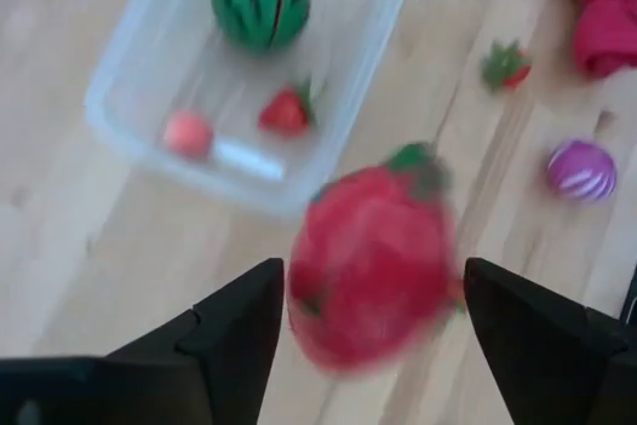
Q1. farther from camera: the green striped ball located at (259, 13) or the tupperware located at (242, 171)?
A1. the tupperware

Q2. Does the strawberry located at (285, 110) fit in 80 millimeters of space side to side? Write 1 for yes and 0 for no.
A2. 1

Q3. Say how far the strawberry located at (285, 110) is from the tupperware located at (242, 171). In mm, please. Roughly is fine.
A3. 54 millimeters

